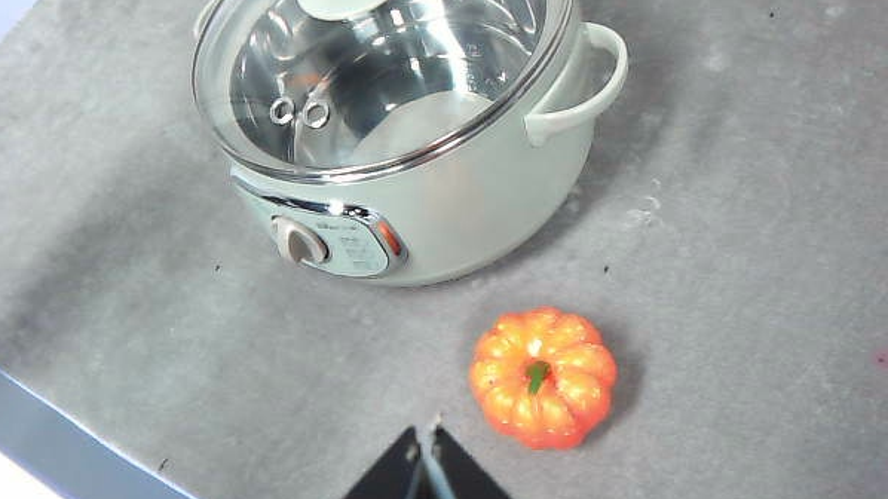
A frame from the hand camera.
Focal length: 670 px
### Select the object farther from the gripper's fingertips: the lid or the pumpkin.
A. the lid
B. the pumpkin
A

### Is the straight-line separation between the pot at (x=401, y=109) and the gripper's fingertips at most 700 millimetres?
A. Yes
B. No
A

